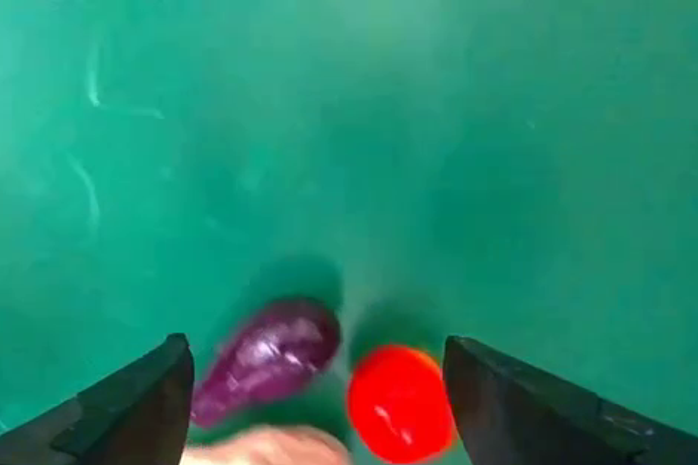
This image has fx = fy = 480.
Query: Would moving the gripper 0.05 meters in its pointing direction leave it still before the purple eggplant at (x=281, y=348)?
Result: No
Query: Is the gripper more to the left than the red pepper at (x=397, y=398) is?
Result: Yes
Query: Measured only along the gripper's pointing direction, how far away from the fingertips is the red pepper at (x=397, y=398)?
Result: About 1.1 centimeters
